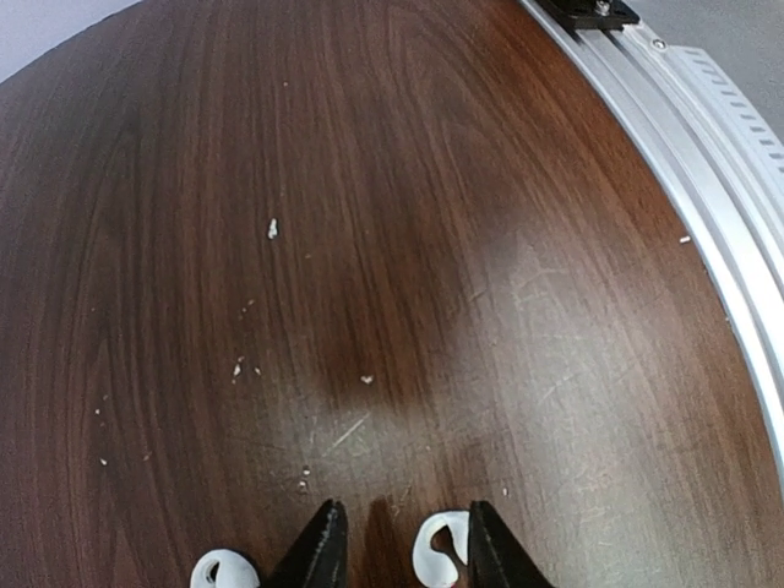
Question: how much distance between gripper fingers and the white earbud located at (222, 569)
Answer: 7.1 cm

